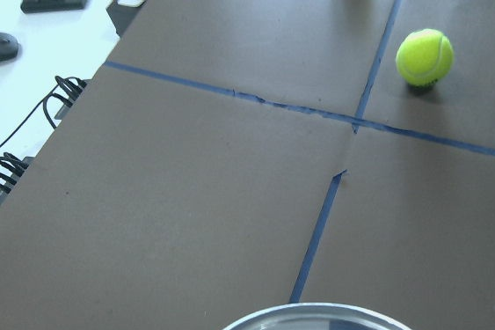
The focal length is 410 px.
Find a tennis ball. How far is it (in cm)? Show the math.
Location: (425, 57)
Opposite edges: (405, 38), (443, 77)
Span in pixels = sqrt((443 - 405)^2 + (77 - 38)^2) = 54 px
Actual span: about 7.0 cm
Depth = focal length * actual span / span in pixels = 410 * 7.0 / 54 = 53.1 cm
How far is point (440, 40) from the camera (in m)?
0.51
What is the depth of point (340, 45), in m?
0.61
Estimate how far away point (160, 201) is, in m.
0.50
